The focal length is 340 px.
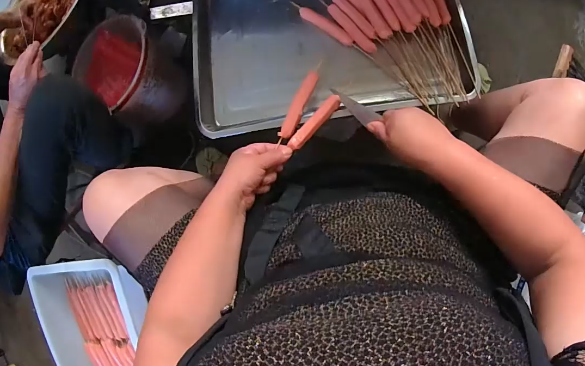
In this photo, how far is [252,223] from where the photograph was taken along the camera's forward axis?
1.505 feet

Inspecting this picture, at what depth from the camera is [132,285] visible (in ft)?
1.533

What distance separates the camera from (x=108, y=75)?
63.5cm

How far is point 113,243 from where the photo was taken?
0.417 m

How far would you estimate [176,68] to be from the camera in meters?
0.784

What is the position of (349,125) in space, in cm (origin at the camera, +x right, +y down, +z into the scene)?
(11.7, -11.9, 67.9)

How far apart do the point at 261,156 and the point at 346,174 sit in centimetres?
16.0

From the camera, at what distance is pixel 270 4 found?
0.543 meters

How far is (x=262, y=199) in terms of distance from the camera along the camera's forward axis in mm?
521

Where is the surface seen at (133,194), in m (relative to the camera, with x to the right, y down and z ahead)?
(-0.221, 0.016, 0.425)

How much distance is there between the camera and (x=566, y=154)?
320 millimetres

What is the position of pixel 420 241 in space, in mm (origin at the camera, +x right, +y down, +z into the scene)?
(134, 64, 334)

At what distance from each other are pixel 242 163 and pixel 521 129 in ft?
1.294

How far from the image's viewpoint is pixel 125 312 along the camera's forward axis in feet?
1.540

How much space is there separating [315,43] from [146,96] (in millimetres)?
409

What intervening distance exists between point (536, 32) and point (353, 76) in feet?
2.233
